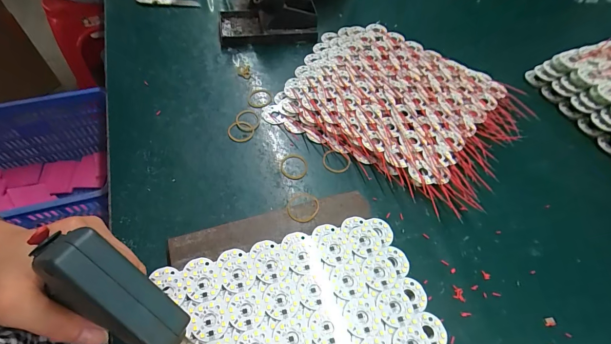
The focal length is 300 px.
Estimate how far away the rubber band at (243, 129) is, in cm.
37.2
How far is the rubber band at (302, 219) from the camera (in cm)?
30.9
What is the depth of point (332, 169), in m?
0.35
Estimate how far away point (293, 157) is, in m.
0.35
